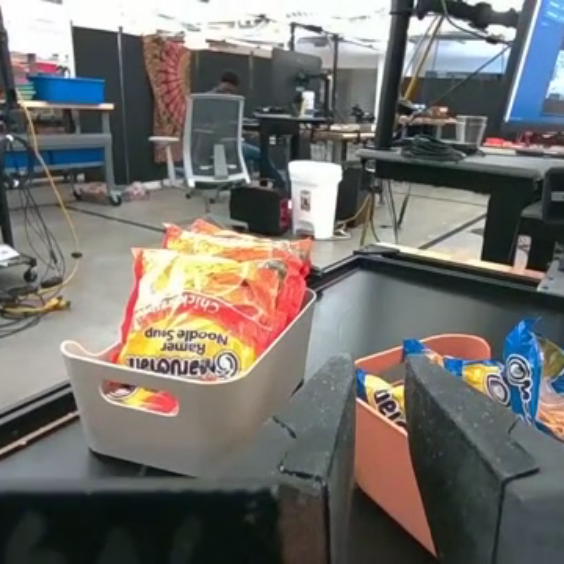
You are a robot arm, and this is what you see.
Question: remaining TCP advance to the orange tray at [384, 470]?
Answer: Along the gripper's pointing direction, the orange tray at [384, 470] lies ahead of the fingertips by 15.4cm.

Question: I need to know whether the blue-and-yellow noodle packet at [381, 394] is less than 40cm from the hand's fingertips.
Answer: yes

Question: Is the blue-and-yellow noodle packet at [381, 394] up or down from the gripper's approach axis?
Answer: In the tool frame, pointing straight at the blue-and-yellow noodle packet at [381, 394] requires the gripper to move down.

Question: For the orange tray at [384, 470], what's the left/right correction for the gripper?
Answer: The left-right offset of the orange tray at [384, 470] with respect to the end effector is 1.9cm to the right.

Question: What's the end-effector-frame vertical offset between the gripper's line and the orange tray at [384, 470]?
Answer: The end-effector-frame vertical offset from the gripper line to the orange tray at [384, 470] comes out to 15.4cm down.

